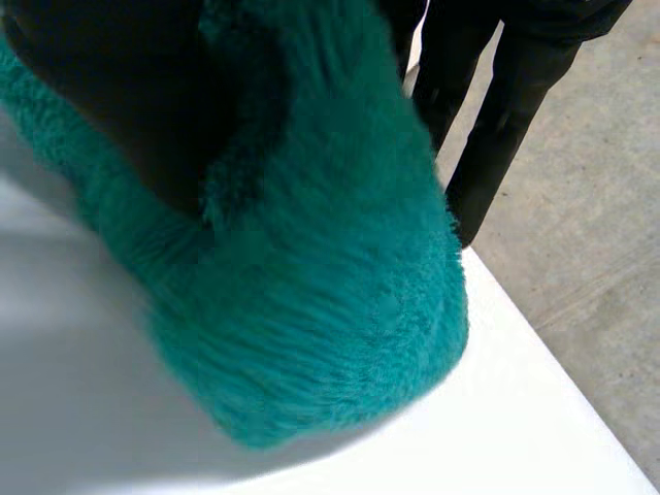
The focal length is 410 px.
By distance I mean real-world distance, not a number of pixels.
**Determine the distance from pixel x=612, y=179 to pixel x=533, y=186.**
10.9 cm

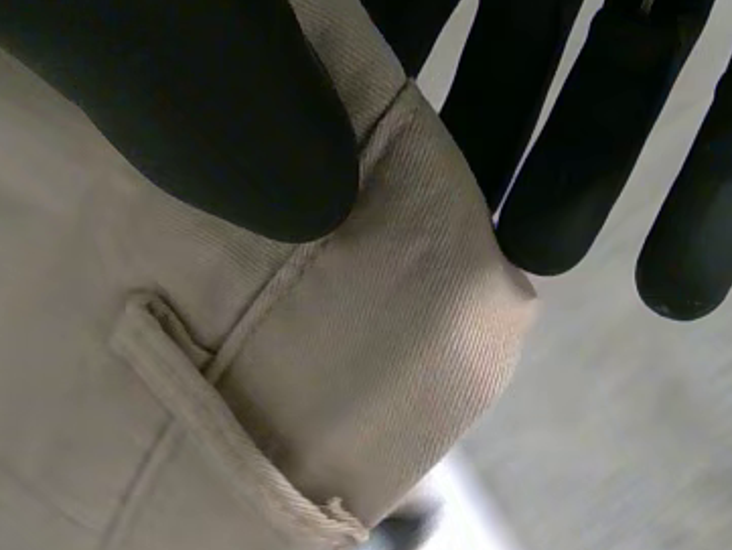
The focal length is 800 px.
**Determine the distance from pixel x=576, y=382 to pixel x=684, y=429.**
8.0 cm

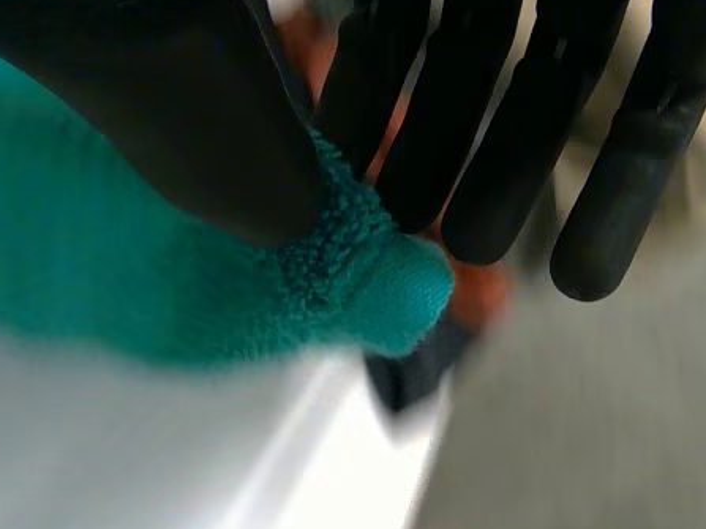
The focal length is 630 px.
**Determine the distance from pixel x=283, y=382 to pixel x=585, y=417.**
70.2 cm

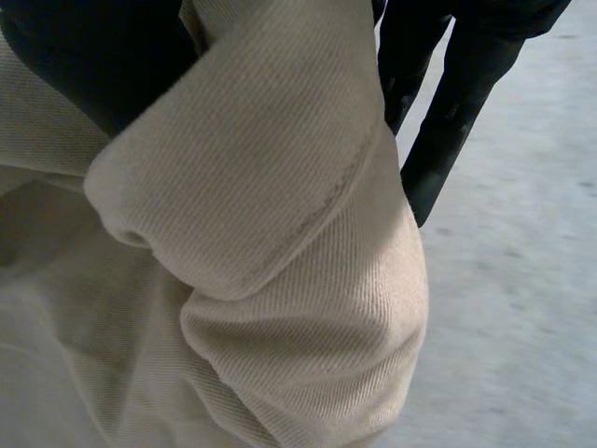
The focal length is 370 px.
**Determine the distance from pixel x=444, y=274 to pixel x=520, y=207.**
17.2 cm

